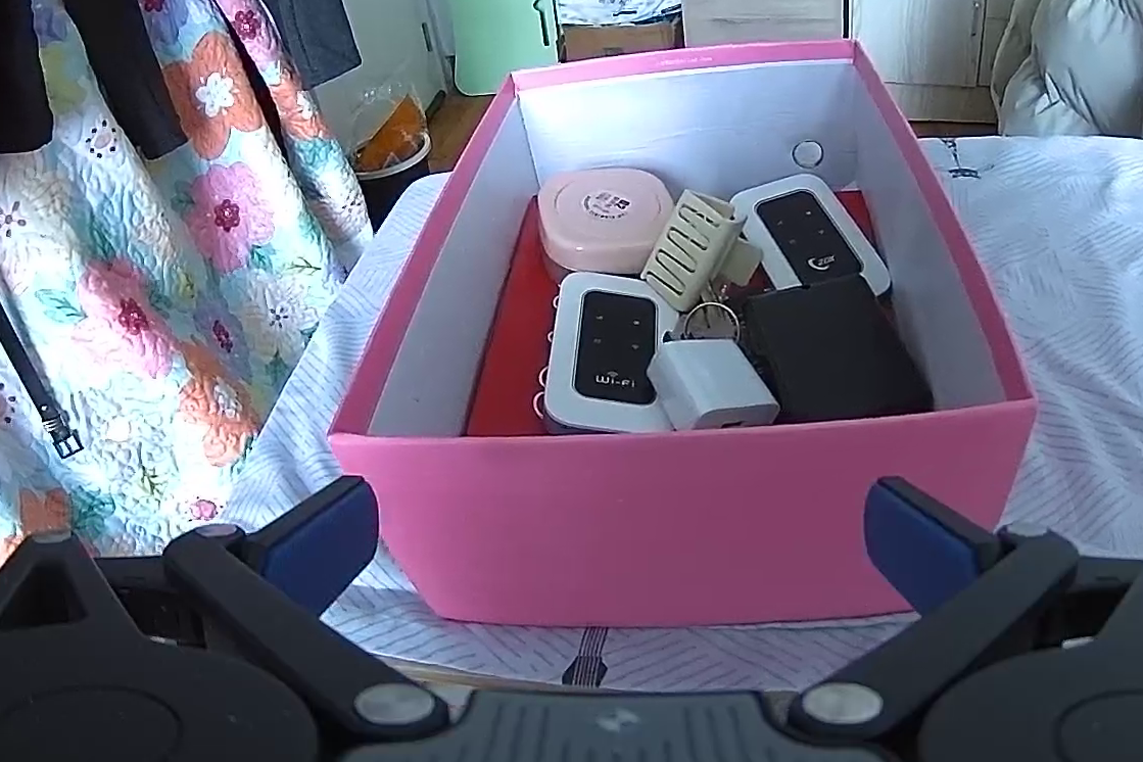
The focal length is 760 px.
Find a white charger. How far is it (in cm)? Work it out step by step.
Pixel: (710, 386)
Edges: (654, 386), (759, 378)
Span in the image = sqrt((759 - 654)^2 + (386 - 378)^2) = 105 px
Physical span ≈ 4.4 cm
Distance from the camera = focal length * physical span / span in the image = 760 * 4.4 / 105 = 31.8 cm
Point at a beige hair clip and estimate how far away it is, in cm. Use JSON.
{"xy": [689, 243], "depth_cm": 35.7}
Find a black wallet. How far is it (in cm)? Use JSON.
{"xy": [838, 345], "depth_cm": 31.8}
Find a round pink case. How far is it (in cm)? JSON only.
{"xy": [603, 218], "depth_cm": 38.5}
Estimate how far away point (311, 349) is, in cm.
42.3
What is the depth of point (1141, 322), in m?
0.329
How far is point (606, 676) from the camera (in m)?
0.244
